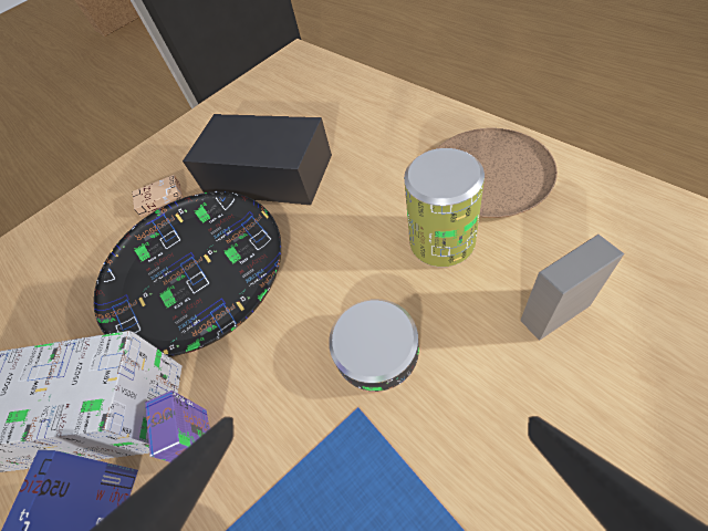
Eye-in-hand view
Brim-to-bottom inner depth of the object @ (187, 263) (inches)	0.7
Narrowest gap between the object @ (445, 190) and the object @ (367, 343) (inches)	2.8
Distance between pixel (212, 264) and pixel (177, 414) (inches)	8.0
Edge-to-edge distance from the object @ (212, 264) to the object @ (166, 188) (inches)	0.9
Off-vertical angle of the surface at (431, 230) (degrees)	0
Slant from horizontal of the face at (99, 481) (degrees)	90
